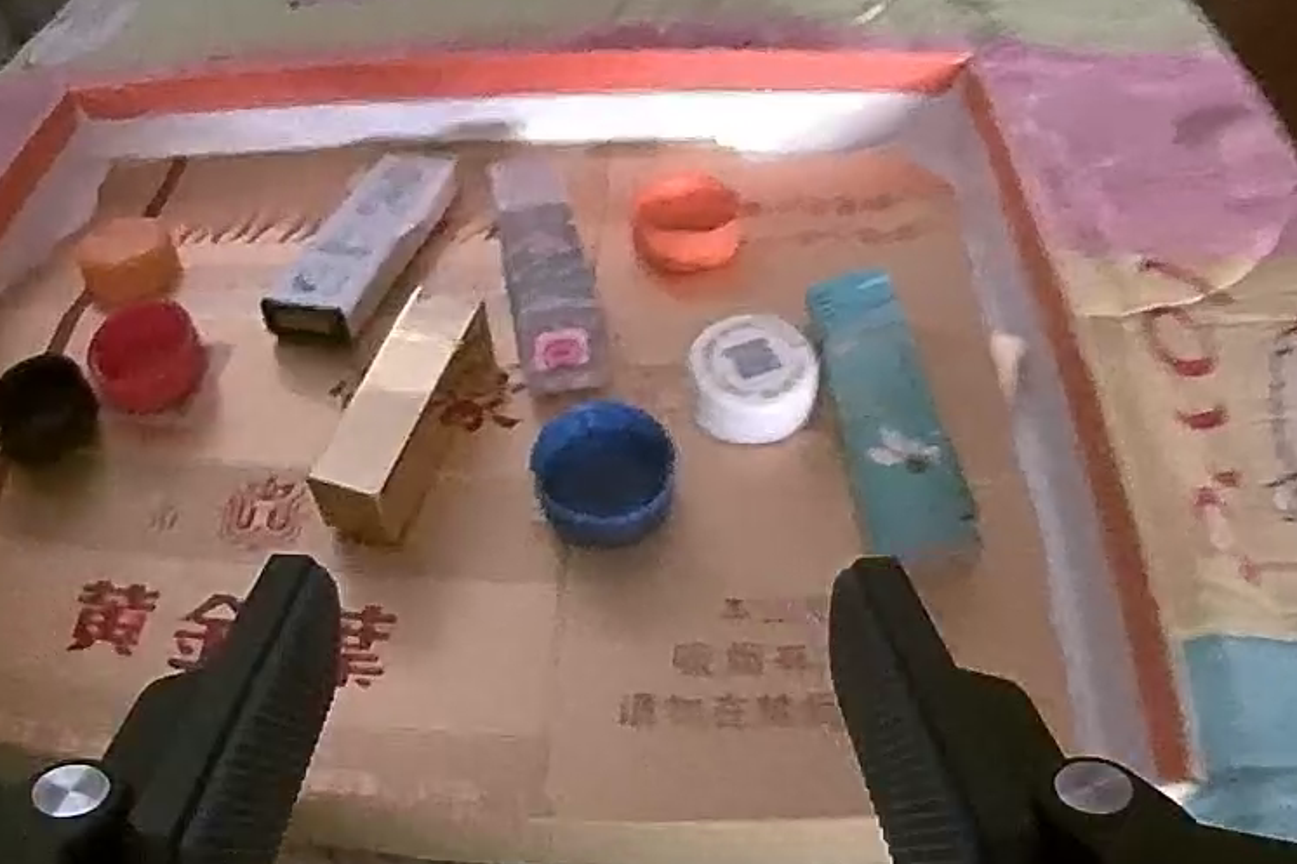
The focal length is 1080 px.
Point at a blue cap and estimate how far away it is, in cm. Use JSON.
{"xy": [607, 470], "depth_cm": 22.5}
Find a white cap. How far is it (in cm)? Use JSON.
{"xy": [751, 367], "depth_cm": 23.9}
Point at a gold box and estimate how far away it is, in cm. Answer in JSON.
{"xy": [374, 470], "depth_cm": 21.8}
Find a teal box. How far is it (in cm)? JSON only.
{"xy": [906, 477], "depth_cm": 21.6}
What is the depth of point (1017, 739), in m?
0.083
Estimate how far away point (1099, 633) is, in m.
0.188
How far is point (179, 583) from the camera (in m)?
0.221
